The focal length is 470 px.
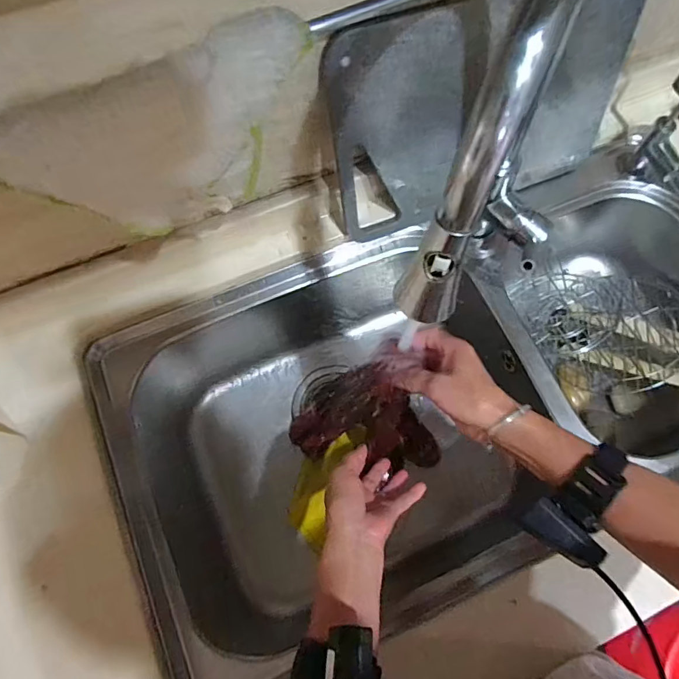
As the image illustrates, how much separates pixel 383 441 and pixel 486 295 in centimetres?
26.3

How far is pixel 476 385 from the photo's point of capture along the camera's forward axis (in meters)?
0.409

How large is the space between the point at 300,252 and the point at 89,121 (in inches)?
13.14

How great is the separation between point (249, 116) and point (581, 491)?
0.373 m

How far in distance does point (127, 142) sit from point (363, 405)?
0.492 m

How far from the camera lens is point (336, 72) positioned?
17.91 inches

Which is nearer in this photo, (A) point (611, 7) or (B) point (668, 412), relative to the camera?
(A) point (611, 7)

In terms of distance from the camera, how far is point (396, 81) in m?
0.471

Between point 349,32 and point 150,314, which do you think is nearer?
point 349,32

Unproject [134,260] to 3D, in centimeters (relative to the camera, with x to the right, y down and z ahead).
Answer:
(-23.6, -8.9, 57.1)

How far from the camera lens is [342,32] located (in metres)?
0.426

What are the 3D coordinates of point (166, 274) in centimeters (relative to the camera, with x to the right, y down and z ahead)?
(-20.4, -7.5, 58.1)

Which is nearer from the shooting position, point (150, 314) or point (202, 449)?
point (150, 314)

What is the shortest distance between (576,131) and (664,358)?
0.336 metres

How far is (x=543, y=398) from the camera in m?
0.565

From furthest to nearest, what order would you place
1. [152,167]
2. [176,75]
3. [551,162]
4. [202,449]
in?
[202,449] → [551,162] → [152,167] → [176,75]

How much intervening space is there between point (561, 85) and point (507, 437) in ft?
1.413

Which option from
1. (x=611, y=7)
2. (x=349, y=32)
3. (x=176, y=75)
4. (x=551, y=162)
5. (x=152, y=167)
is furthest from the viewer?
(x=551, y=162)

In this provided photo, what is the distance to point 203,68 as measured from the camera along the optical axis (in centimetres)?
29.2

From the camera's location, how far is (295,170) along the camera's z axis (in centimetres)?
56.3

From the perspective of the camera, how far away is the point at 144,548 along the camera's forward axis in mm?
521

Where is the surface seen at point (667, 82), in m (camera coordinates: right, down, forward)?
(0.477, -0.370, 0.658)

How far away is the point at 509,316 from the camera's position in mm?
605
